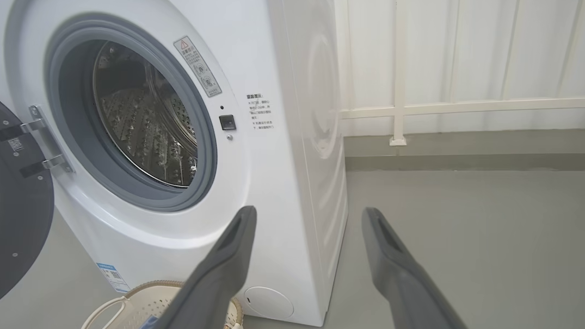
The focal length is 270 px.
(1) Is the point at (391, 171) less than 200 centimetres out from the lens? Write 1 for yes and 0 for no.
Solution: 1
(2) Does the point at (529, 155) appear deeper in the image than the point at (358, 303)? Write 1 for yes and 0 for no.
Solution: 1
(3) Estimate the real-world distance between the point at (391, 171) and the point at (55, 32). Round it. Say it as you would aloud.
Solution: One hundred eleven centimetres
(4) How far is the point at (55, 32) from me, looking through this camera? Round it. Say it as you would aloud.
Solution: Forty-three centimetres
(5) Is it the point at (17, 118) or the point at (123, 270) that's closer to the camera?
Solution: The point at (17, 118)
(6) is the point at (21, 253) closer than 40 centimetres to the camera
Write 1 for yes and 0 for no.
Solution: 0
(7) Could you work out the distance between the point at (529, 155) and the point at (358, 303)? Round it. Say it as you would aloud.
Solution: Ninety-one centimetres
